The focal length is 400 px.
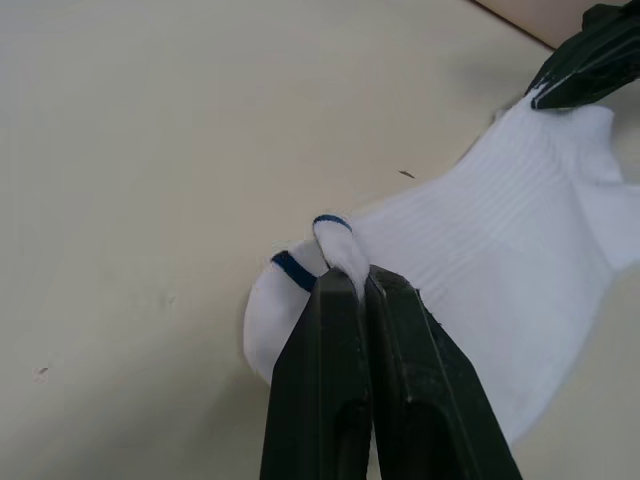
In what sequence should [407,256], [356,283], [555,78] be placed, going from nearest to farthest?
1. [356,283]
2. [407,256]
3. [555,78]

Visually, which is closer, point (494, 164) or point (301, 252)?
point (301, 252)

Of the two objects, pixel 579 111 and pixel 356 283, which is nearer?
pixel 356 283

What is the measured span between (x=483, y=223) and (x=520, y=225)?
18 millimetres

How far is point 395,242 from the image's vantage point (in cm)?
13.2

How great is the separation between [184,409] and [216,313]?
0.090ft

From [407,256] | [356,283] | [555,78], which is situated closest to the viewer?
[356,283]

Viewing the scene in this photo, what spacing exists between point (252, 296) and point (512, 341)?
0.281 feet

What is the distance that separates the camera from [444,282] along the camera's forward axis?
0.130 meters

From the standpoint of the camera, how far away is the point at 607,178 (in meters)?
0.187

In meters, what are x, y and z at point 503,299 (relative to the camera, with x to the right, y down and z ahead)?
(0.064, 0.021, 0.134)

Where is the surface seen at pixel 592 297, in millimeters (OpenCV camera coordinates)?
(107, 22, 151)

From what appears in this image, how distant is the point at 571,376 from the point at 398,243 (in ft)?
0.243

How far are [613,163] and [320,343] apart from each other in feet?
0.669

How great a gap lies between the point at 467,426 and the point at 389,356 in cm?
1.5

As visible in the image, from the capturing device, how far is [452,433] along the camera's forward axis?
0.054 metres

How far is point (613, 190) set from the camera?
18.3 cm

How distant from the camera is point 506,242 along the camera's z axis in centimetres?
14.9

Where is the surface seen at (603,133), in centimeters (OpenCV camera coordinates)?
(15.1, -5.7, 20.5)

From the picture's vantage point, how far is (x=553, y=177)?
175 millimetres

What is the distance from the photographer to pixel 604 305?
0.503 feet

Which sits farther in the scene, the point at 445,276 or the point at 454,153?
the point at 454,153

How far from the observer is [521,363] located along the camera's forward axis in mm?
124
